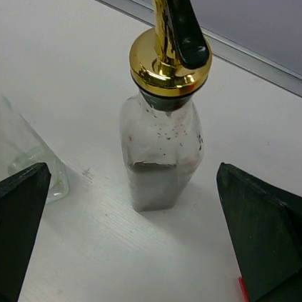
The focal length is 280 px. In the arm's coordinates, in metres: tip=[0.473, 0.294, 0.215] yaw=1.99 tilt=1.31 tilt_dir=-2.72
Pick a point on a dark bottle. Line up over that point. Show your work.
Dark bottle: at (160, 138)
Going straight down, the gripper lands at: (136, 222)
Error right in the picture ≈ 0.016 m
Error up in the picture ≈ 0.017 m
Picture right, in the arm's axes = (cos(yaw), sin(yaw)) = (cos(1.99), sin(1.99)) = (-0.407, 0.913)
Picture up, in the arm's axes = (-sin(yaw), cos(yaw)) = (-0.913, -0.407)
Move = error right × picture right + error up × picture up = 0.016 × (-0.407, 0.913) + 0.017 × (-0.913, -0.407) = (-0.022, 0.008) m
Goal = tip + move = (0.473, 0.294) + (-0.022, 0.008) = (0.451, 0.302) m
Length of the move = √((-0.022)² + 0.008²) = 0.023 m
Lined up already (within 0.02 m)? 0.023 ≥ 0.02, so no
